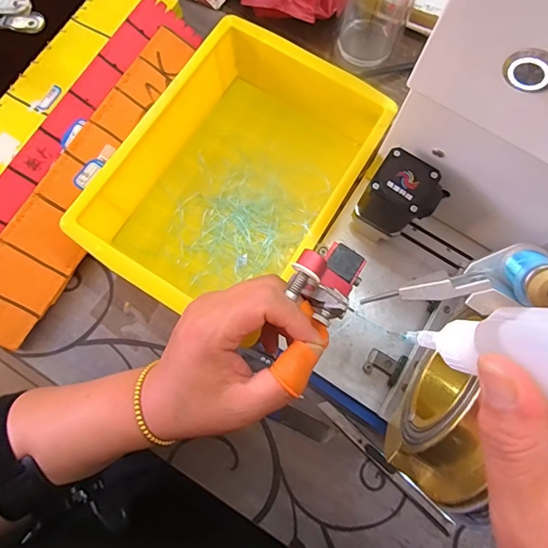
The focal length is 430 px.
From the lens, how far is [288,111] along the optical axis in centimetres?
43.2

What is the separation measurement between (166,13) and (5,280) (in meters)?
0.303

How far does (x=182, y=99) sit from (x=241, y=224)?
125 mm

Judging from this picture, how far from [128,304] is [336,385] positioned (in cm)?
20.0

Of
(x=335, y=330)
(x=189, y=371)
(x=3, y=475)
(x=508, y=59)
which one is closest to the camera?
(x=508, y=59)

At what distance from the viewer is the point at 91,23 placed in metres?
0.437

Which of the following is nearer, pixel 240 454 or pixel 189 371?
pixel 189 371

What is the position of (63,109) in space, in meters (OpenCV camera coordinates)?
(-0.195, -0.154, 0.386)

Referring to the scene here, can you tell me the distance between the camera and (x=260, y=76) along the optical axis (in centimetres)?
41.8

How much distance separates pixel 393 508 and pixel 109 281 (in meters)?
0.314

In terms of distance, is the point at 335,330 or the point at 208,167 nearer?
the point at 335,330

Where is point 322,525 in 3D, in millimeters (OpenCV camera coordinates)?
(40, 201, 366)

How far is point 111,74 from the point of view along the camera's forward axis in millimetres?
406

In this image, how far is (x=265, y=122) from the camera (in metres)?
0.430

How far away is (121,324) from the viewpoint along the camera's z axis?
1.296 feet

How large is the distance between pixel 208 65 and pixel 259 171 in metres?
0.108

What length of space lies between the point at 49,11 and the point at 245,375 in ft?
1.711

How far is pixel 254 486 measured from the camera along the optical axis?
37.0 centimetres

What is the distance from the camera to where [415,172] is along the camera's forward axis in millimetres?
302

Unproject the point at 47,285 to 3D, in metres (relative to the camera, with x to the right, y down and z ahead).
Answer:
(-0.201, 0.008, 0.385)

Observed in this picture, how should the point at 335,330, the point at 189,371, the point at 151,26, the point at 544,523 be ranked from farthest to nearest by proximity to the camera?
1. the point at 151,26
2. the point at 335,330
3. the point at 189,371
4. the point at 544,523

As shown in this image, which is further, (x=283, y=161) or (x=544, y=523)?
(x=283, y=161)

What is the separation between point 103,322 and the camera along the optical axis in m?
0.396
